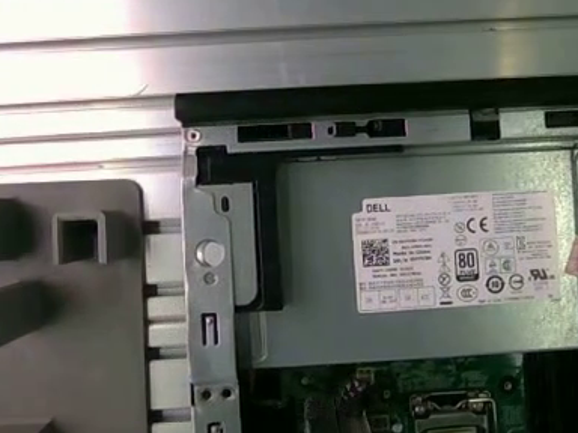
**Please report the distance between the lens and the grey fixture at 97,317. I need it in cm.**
37.5 cm

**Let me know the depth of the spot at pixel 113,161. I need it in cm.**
37.8 cm

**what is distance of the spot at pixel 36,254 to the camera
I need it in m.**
0.373 m

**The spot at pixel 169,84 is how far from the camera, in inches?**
14.8 in

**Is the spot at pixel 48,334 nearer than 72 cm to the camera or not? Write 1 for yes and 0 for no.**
1

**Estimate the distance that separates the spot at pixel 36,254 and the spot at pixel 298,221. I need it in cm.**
22.2 cm

